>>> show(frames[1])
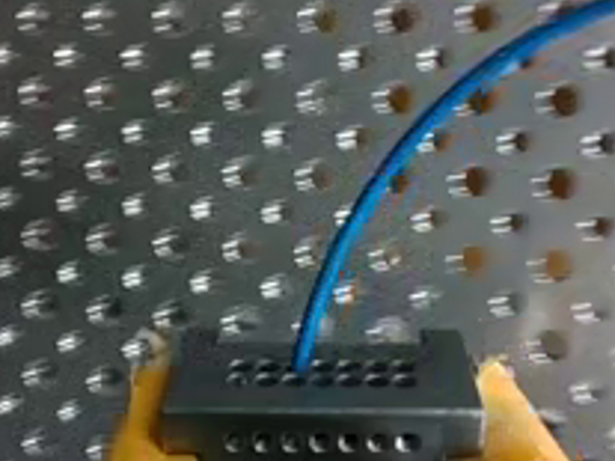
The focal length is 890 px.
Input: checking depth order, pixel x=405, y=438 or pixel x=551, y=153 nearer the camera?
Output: pixel x=405, y=438
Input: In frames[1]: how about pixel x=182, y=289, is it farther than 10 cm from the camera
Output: yes
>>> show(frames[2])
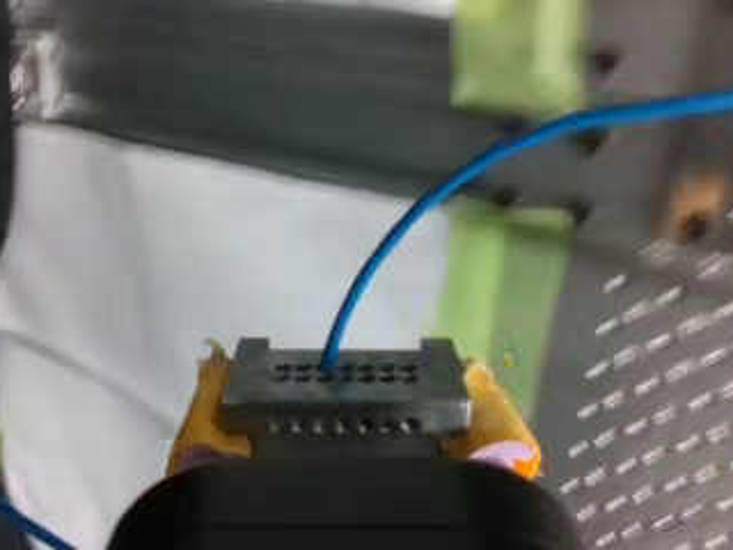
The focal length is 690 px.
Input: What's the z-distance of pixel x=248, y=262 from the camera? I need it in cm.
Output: 37.8 cm
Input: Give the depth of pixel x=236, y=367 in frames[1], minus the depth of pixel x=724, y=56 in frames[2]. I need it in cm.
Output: -12.1 cm
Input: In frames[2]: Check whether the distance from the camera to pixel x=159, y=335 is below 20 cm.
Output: no
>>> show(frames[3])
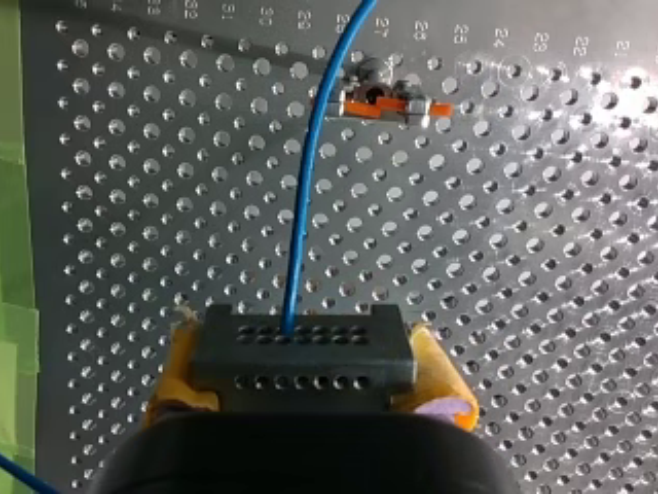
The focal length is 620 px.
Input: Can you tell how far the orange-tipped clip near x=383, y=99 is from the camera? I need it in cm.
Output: 18.2 cm
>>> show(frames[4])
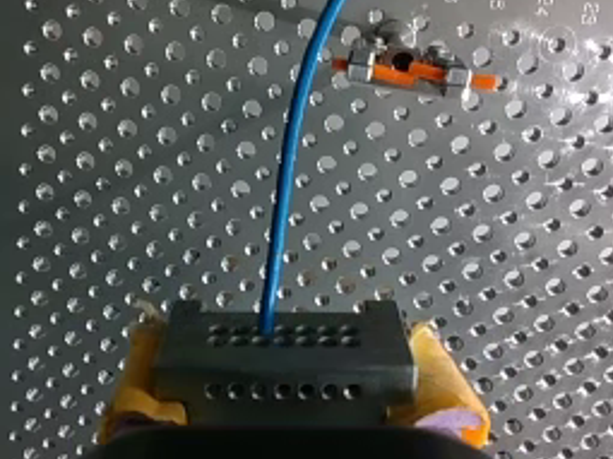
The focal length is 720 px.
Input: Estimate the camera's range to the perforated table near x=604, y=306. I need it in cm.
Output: 36.2 cm
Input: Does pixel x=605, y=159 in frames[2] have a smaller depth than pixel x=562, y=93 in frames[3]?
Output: yes
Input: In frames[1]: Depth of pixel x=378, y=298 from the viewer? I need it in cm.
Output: 23.0 cm
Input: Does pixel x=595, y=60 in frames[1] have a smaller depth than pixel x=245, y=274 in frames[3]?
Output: yes
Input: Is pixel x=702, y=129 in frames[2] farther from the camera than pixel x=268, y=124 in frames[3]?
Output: no
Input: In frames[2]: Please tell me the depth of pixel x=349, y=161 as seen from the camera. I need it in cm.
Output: 33.5 cm
